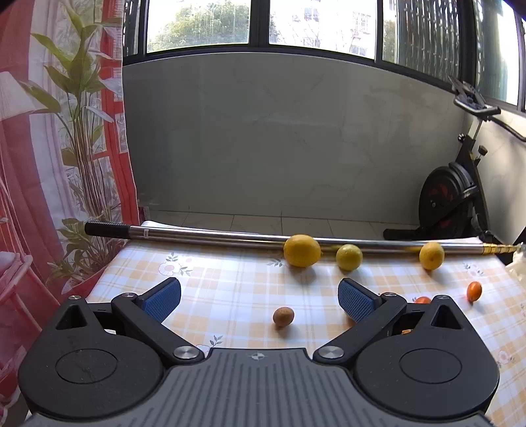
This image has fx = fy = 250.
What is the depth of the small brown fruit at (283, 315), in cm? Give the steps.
True size ≈ 2.9 cm
Edge pixels: (273, 321), (293, 311)
Apparent size = sqrt((293 - 273)^2 + (321 - 311)^2) = 22 px
Depth = focal length * true size / apparent size = 250 * 2.9 / 22 = 33.0 cm
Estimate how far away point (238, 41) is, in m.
1.17
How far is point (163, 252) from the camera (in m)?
0.44
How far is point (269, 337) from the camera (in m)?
0.29
